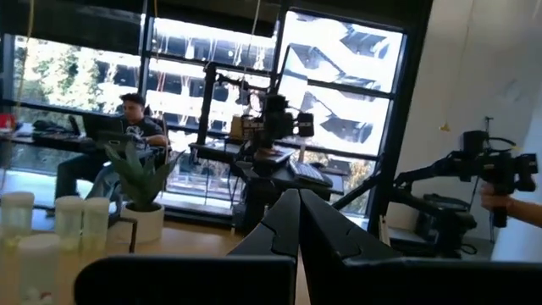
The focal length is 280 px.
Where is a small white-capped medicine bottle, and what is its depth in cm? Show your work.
Pixel: (96, 204)
Opposite edges: (93, 253), (97, 198)
Span in pixels = √((97 − 93)² + (253 − 198)²) = 55 px
True span ≈ 6.8 cm
Depth = focal length × true span / span in pixels = 280 × 6.8 / 55 = 34.6 cm
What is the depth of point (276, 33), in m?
3.29
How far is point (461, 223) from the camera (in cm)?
82.1
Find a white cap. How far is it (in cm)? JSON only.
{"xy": [69, 202], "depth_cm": 31.6}
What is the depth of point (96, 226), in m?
0.33
